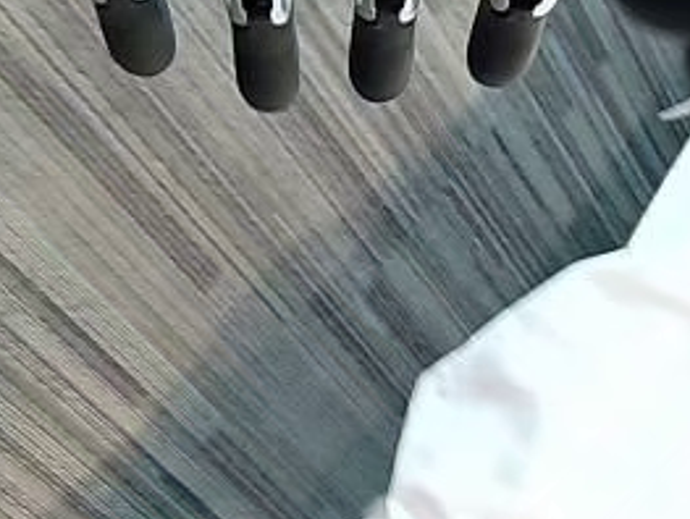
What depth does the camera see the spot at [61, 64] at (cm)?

It's 64.0 centimetres away.

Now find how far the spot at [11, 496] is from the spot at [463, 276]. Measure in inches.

I'd say 18.5 inches.

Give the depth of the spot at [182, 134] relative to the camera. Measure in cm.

68.9 centimetres from the camera.

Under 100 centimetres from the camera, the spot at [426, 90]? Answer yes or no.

Yes.

